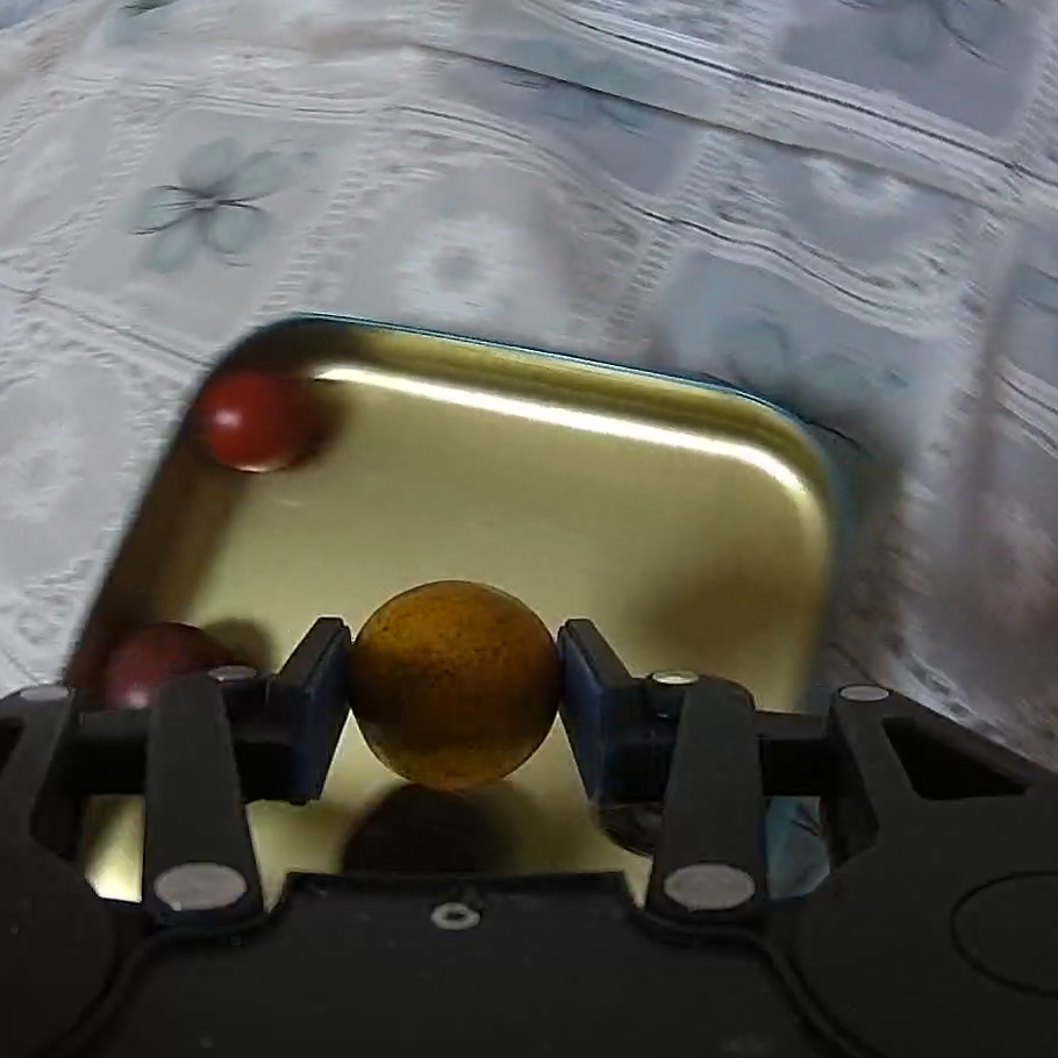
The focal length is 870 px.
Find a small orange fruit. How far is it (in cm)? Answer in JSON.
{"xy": [451, 684], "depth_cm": 12.1}
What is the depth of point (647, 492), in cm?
25.0
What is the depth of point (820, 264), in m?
0.307
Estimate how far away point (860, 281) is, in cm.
30.2
